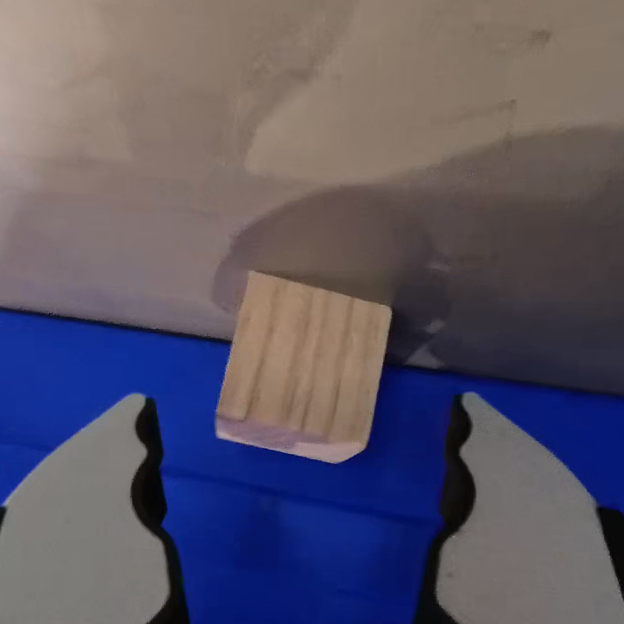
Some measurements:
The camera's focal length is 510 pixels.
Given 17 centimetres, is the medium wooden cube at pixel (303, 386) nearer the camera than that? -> Yes
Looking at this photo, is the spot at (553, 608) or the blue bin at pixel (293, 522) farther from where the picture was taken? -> The blue bin at pixel (293, 522)
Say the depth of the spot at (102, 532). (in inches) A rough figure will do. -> Roughly 3 inches
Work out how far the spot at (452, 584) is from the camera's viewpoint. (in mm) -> Roughly 67 millimetres
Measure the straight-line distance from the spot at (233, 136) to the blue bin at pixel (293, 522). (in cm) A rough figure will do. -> Roughly 10 centimetres
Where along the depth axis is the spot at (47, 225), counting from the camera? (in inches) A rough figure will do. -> Roughly 6 inches
